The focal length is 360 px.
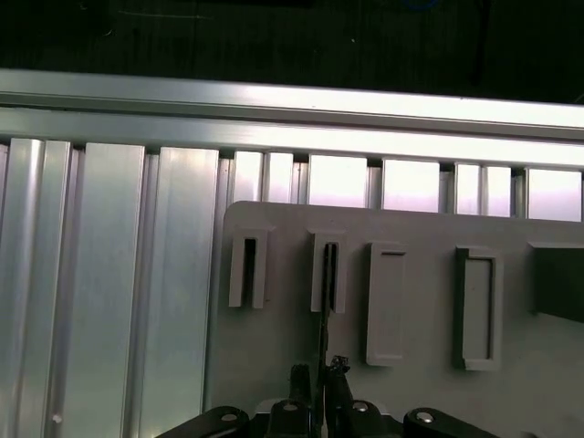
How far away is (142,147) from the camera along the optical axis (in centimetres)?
19.1

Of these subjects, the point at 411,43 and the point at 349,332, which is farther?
the point at 411,43

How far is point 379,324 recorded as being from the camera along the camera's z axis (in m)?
0.173

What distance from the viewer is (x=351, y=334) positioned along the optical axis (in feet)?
0.600

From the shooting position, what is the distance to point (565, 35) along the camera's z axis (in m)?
1.056

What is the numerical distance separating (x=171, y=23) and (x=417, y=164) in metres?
1.069

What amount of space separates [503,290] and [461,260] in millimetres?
30

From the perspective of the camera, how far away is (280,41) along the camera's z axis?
1.036 metres

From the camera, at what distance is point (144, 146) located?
0.628 feet

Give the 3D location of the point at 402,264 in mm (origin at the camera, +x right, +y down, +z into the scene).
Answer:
(55, 20, 177)

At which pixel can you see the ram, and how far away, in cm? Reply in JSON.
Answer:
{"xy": [325, 300], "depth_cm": 15.9}

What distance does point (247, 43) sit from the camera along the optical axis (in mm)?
1030

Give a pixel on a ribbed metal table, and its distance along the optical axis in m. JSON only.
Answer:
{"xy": [109, 291], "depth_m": 0.186}

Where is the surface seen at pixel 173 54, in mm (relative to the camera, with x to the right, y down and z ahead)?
(-331, -480, 1016)

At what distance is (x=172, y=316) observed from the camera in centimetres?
18.6

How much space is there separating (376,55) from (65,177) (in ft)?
3.411

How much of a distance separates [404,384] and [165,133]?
18.0 cm

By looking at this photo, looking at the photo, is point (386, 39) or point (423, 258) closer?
point (423, 258)
